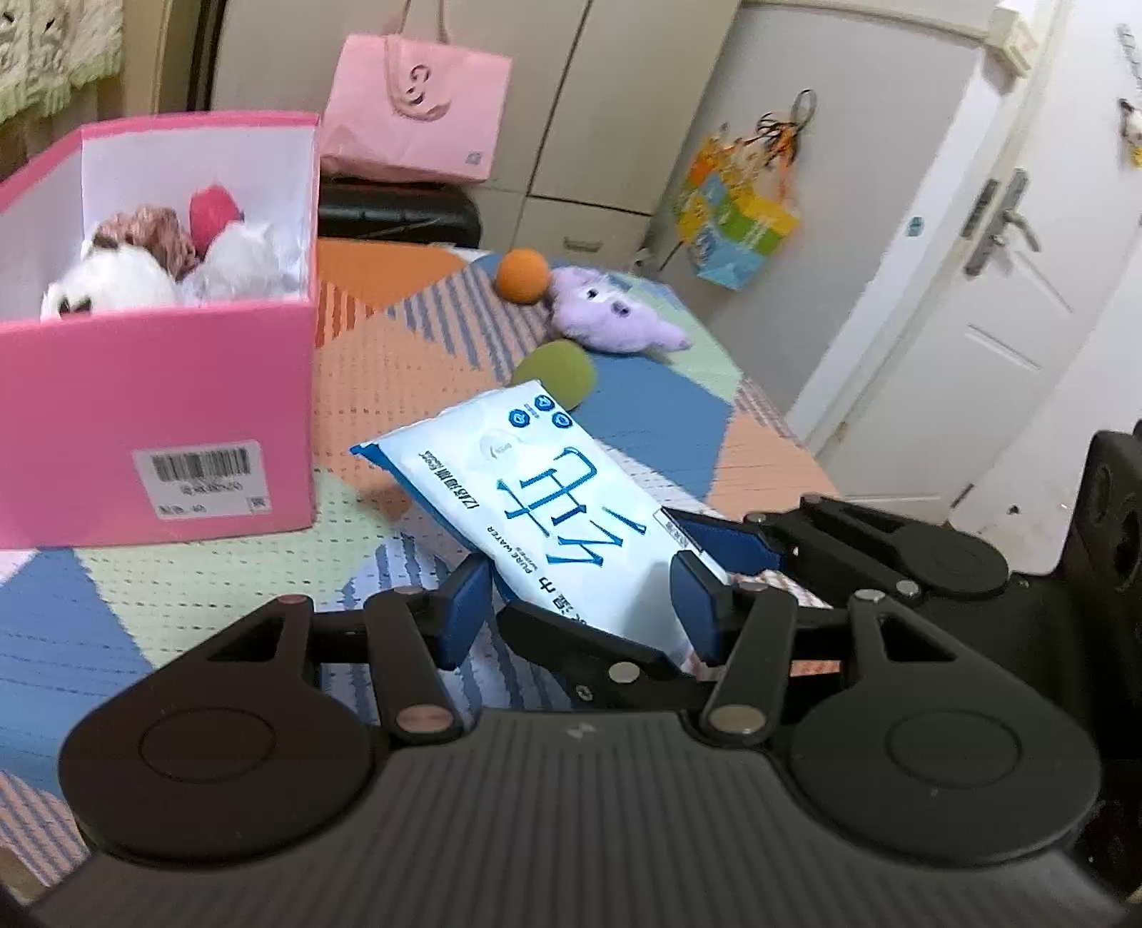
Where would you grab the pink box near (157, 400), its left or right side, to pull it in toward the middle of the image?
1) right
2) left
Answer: 1) right
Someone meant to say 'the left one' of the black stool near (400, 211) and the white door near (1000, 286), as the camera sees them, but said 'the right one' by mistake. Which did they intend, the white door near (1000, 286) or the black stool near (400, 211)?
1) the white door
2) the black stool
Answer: 2) the black stool
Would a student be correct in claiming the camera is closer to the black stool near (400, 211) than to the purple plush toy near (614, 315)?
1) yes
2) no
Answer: 2) no
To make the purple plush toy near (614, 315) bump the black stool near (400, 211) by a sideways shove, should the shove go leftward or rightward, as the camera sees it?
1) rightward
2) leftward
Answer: 2) leftward
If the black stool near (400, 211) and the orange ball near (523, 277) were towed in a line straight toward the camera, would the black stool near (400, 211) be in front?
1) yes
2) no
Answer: 2) no
